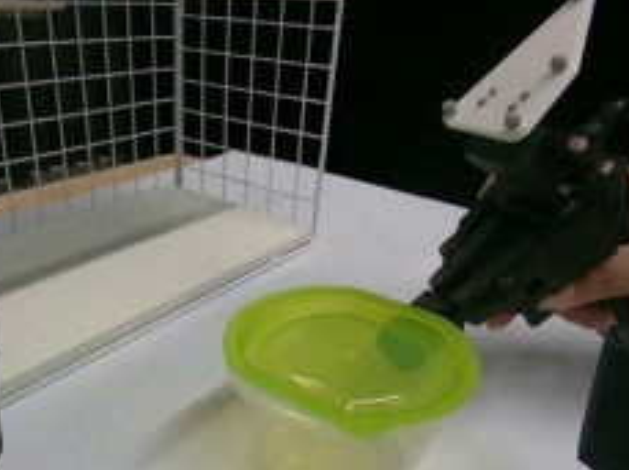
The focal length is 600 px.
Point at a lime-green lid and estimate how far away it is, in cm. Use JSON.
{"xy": [352, 358], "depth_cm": 26.0}
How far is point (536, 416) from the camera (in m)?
0.317
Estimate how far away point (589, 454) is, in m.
0.088
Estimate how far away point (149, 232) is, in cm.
46.8
